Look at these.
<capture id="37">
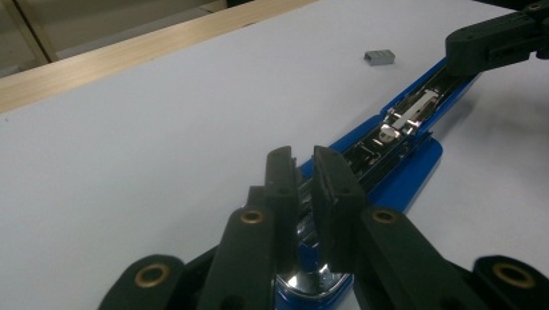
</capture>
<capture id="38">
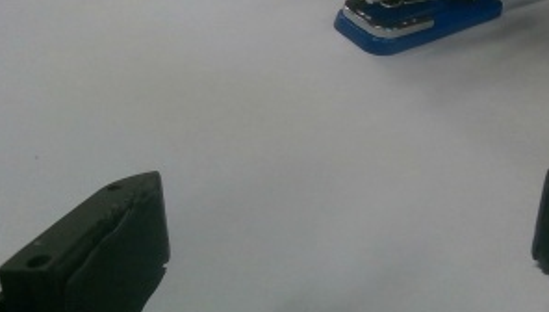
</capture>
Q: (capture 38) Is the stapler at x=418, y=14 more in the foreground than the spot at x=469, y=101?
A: no
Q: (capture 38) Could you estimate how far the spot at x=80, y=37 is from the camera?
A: Around 10.7 inches.
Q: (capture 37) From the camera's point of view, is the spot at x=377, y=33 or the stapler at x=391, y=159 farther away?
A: The spot at x=377, y=33 is deeper.
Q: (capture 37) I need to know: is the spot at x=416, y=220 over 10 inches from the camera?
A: no
